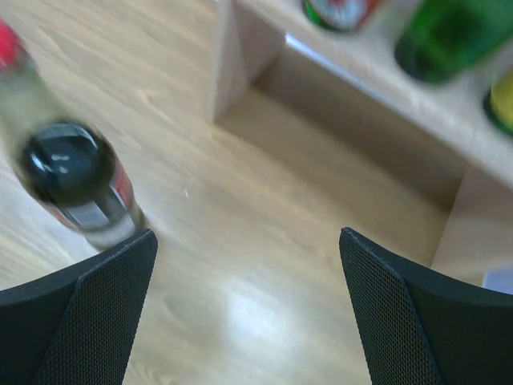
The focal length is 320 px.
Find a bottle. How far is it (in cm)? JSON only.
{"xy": [65, 164], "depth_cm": 18.6}
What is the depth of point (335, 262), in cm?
41.5
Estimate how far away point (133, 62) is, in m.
0.460
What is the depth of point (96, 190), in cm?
20.9
